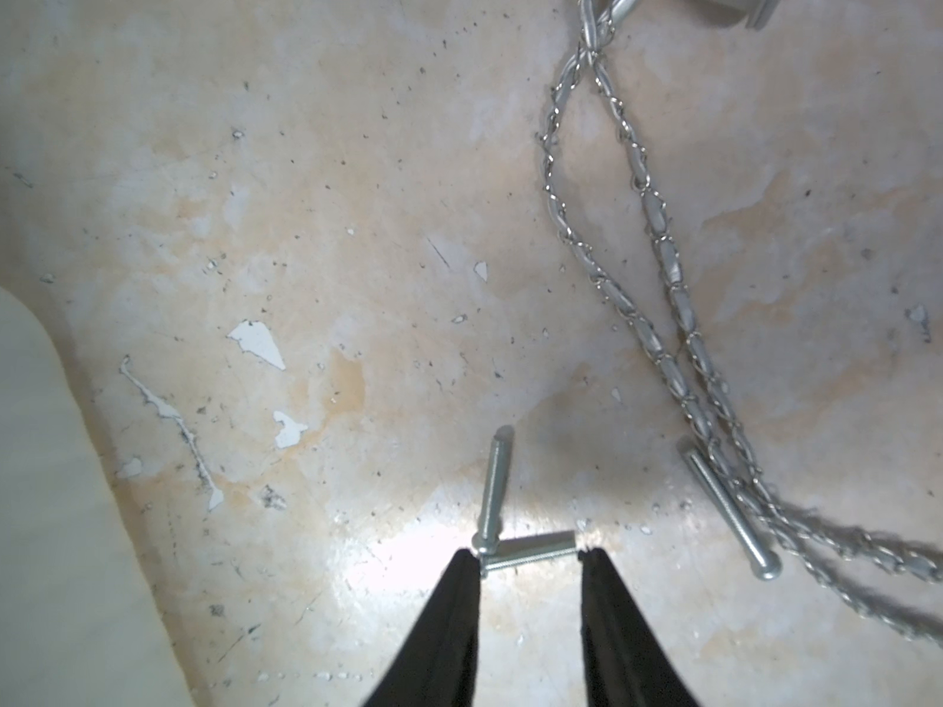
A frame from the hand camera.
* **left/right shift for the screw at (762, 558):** right: 76 millimetres
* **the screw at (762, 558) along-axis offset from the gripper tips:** 18 millimetres
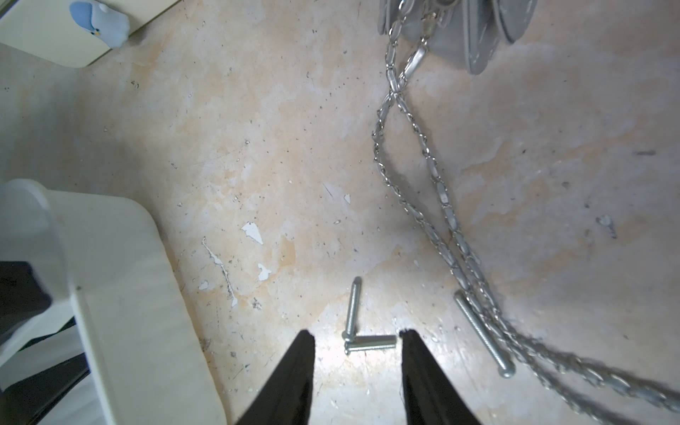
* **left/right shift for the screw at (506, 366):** right: 82 millimetres
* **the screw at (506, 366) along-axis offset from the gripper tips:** 13 millimetres
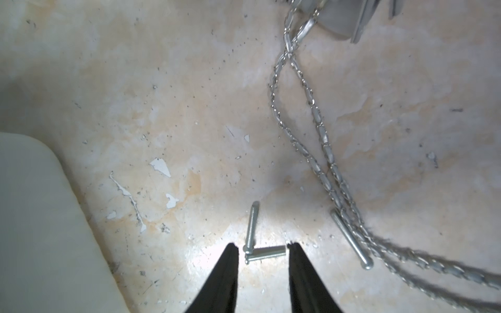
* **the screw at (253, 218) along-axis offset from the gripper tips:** 39 millimetres
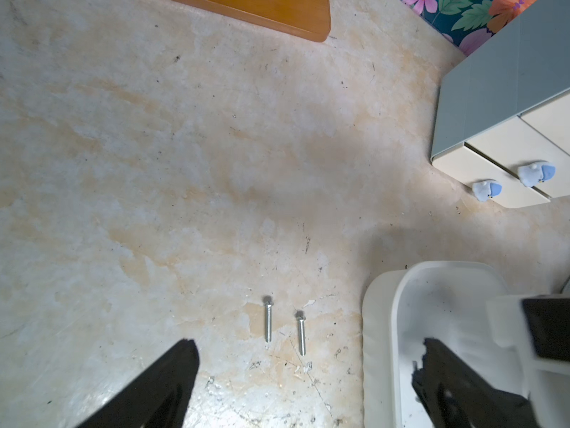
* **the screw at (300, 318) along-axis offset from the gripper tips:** 100 millimetres
